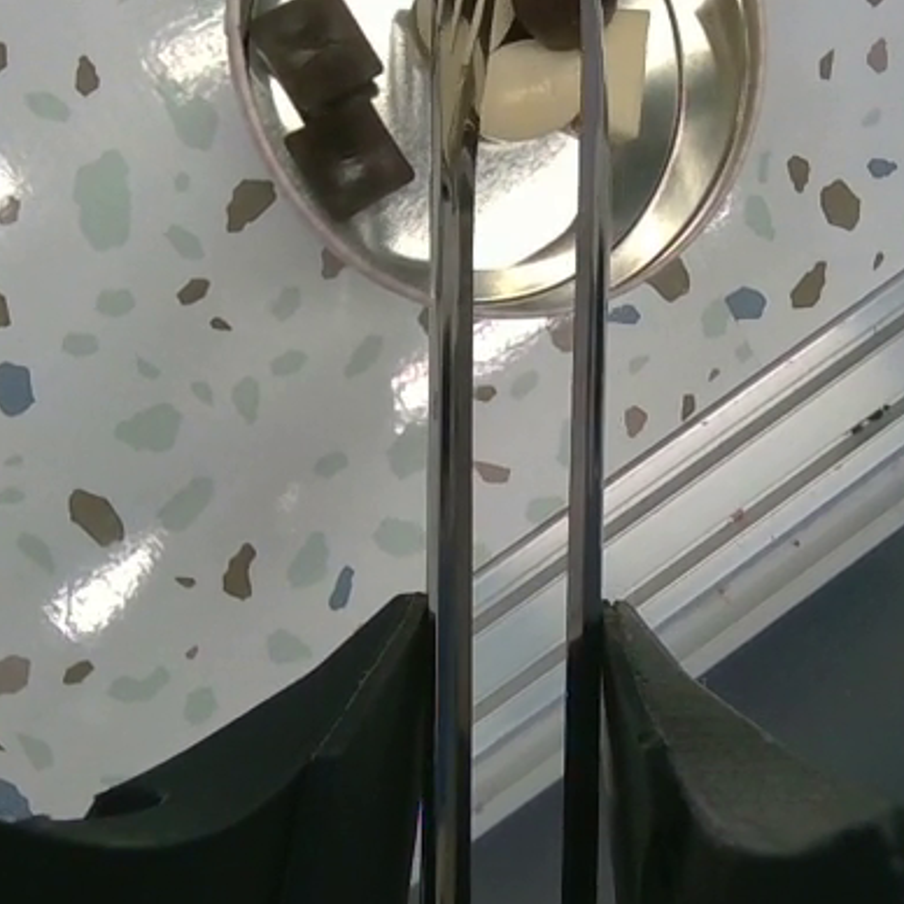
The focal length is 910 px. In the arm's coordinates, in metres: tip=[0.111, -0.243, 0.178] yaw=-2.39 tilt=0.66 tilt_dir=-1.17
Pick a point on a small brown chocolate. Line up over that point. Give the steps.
Small brown chocolate: at (311, 43)
Where the gripper would land: (405, 428)
Offset right in the image ≈ -0.025 m
Offset up in the image ≈ 0.112 m
Image right, in the arm's axes = (cos(yaw), sin(yaw)) = (cos(-2.39), sin(-2.39)) = (-0.731, -0.683)
Image up, in the arm's axes = (-sin(yaw), cos(yaw)) = (0.683, -0.731)
Move = offset right · image right + offset up · image up = -0.025 · (-0.731, -0.683) + 0.112 · (0.683, -0.731) = (0.095, -0.065) m
New position = tip + move = (0.111, -0.243) + (0.095, -0.065) = (0.206, -0.308) m
Length of the move = √(0.095² + (-0.065)²) = 0.115 m
Lined up before the move (within 0.02 m)? 0.115 ≥ 0.02, so no
